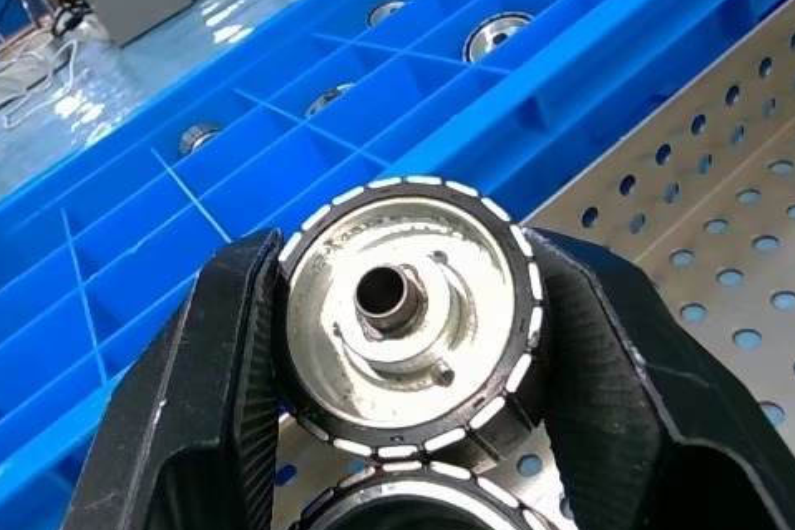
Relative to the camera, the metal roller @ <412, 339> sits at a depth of 77mm.
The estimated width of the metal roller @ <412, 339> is 32mm.
